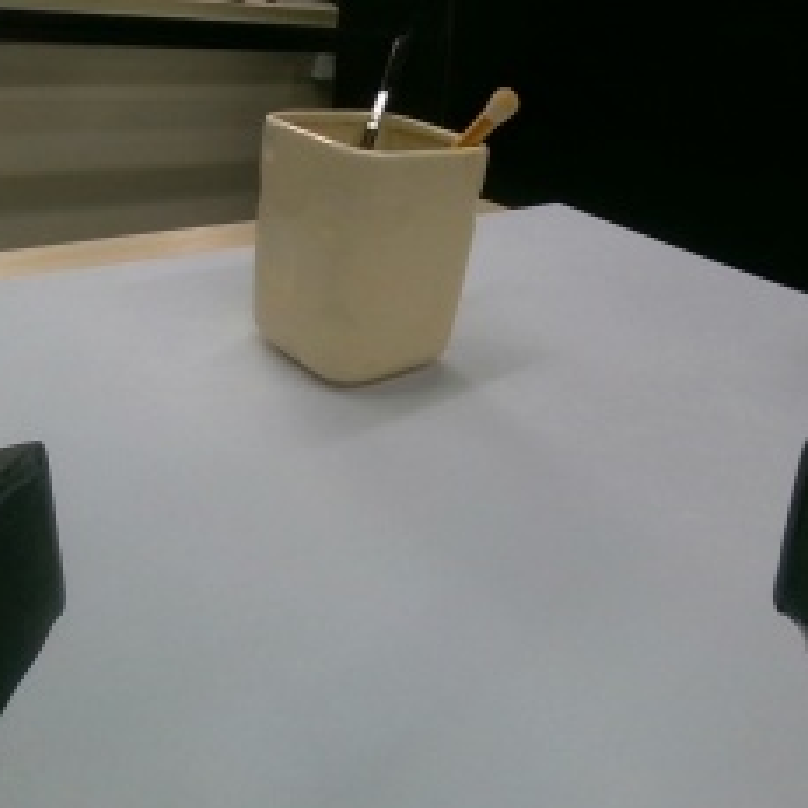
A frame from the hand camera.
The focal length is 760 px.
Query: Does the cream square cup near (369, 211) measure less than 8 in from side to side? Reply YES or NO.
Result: YES
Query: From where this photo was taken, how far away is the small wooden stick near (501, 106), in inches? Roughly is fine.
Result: 13 in.
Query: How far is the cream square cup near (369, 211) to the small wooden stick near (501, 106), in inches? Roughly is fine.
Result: Around 3 in.
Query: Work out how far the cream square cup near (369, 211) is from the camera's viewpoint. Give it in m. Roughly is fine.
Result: It's roughly 0.31 m from the lens.
